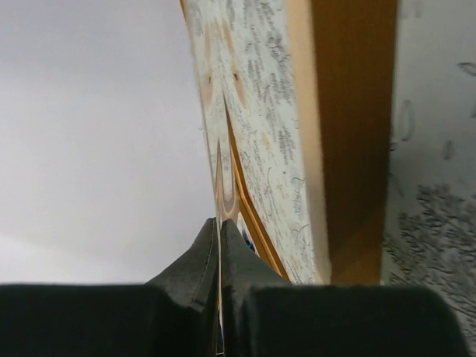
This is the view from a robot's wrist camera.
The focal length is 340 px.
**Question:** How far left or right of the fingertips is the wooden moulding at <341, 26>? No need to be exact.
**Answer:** 1 inch right

